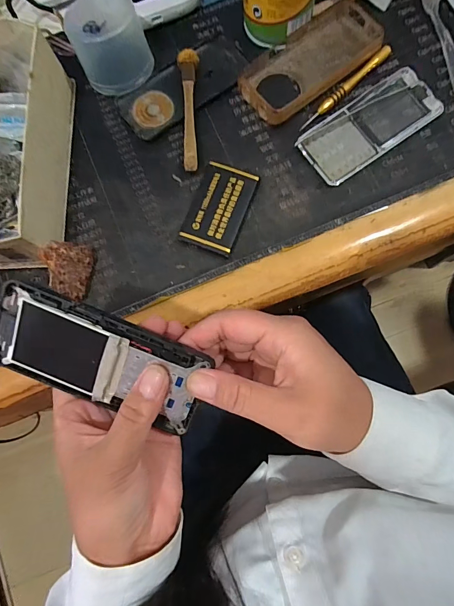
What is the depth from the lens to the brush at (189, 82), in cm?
32.7
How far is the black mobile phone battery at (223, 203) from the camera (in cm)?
31.9
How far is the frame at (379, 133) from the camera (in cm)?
32.9
